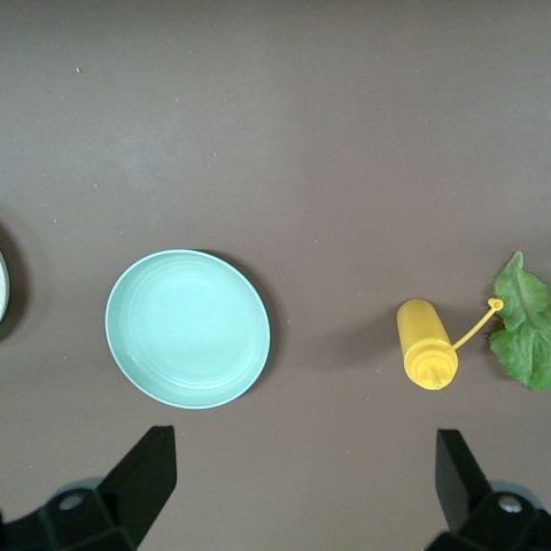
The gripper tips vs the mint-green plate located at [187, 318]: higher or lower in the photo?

lower

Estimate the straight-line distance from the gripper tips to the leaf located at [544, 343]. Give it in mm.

434 millimeters

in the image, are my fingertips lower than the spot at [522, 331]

yes

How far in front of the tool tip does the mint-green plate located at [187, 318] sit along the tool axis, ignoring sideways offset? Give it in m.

0.375 meters

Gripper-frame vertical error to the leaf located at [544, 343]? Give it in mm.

down by 59 millimeters

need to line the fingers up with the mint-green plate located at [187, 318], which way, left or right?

left

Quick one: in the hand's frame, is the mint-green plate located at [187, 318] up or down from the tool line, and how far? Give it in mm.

down by 34 millimeters

